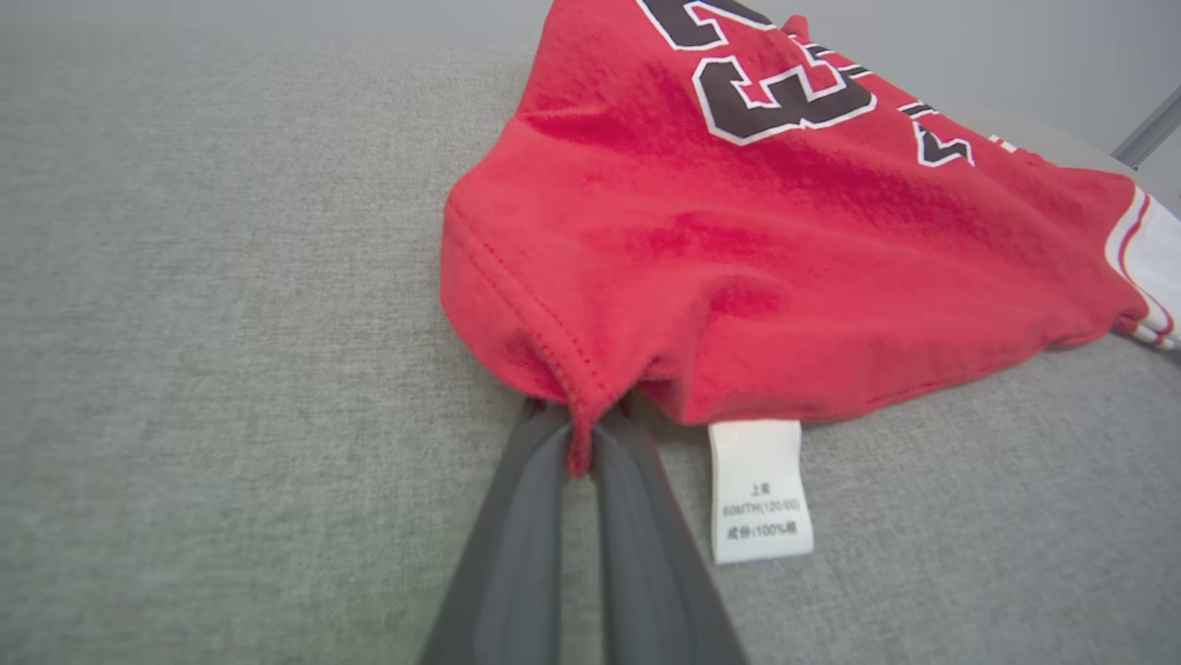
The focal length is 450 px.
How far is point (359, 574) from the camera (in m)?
0.09
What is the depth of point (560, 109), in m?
0.18
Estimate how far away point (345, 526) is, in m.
0.09
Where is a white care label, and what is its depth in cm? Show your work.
Pixel: (759, 489)
Endpoints: (750, 421), (764, 559)
Apparent span = sqrt((764 - 750)**2 + (559 - 421)**2) = 139 px
Real span ~ 3.2 cm
Depth = focal length * real span / apparent span = 450 * 3.2 / 139 = 10.4 cm
